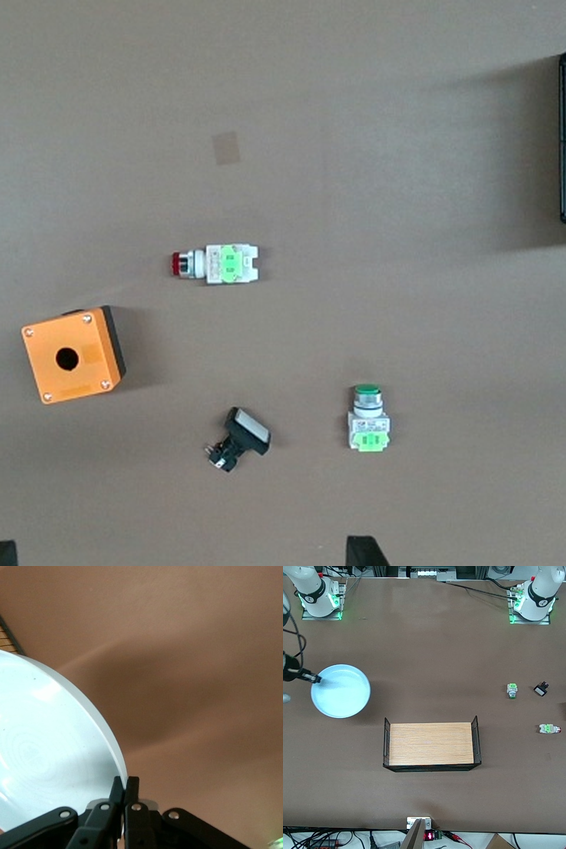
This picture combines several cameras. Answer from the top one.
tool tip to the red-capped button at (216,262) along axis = 38 centimetres
